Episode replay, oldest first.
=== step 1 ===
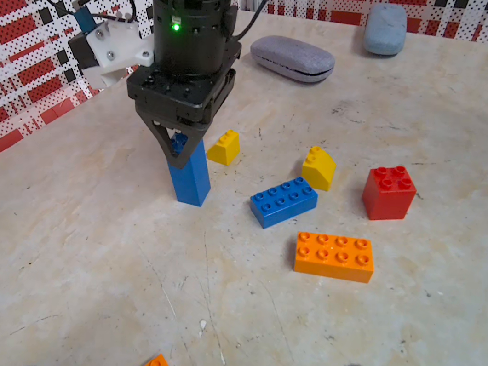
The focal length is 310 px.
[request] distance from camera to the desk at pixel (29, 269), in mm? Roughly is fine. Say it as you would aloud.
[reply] three hundred five millimetres
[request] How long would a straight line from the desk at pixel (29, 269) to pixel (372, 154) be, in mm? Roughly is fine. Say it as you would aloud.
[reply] four hundred twenty-one millimetres
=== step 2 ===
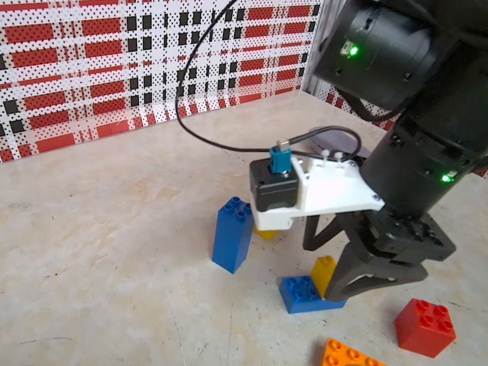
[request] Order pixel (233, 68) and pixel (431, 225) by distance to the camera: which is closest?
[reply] pixel (431, 225)
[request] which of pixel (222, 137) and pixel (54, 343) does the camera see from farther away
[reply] pixel (222, 137)
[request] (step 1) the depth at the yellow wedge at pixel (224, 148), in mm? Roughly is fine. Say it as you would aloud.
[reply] three hundred ninety-six millimetres
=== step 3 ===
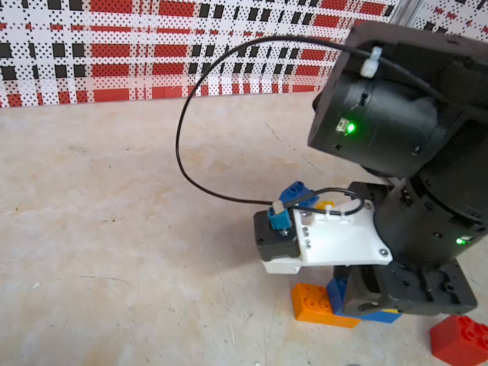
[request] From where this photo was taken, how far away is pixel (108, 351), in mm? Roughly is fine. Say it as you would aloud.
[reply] two hundred forty-three millimetres
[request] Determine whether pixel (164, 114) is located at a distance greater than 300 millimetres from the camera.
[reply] yes
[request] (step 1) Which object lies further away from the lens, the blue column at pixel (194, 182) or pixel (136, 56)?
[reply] the blue column at pixel (194, 182)
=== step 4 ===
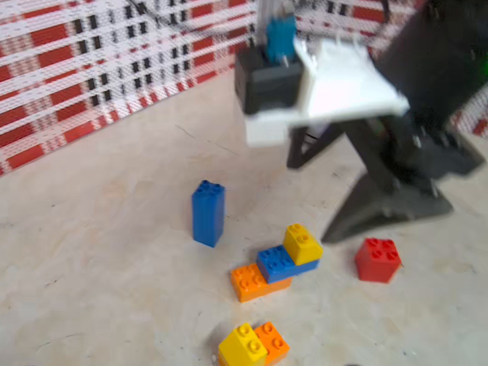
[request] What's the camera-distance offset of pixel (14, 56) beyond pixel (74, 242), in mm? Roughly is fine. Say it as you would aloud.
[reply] seventy-five millimetres
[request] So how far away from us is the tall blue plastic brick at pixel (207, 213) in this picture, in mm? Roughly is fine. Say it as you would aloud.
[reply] three hundred seventy-two millimetres
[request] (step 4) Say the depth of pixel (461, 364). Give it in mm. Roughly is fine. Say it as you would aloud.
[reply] three hundred thirty-four millimetres
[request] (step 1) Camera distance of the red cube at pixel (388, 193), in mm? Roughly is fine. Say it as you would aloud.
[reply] three hundred twenty millimetres
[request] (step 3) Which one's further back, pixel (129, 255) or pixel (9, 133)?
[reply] pixel (9, 133)
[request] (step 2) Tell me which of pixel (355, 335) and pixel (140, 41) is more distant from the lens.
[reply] pixel (140, 41)
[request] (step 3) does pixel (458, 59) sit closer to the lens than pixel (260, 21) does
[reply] yes
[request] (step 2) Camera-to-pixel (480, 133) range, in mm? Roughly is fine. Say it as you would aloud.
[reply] two hundred twenty-one millimetres
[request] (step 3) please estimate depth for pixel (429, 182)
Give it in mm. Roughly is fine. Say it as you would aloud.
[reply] two hundred nineteen millimetres
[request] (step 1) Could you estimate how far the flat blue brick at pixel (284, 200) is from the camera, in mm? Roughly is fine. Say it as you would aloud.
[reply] three hundred thirty-four millimetres
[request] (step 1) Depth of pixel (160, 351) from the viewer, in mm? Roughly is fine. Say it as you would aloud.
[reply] two hundred forty-eight millimetres
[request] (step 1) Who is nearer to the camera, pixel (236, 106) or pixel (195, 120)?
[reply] pixel (195, 120)
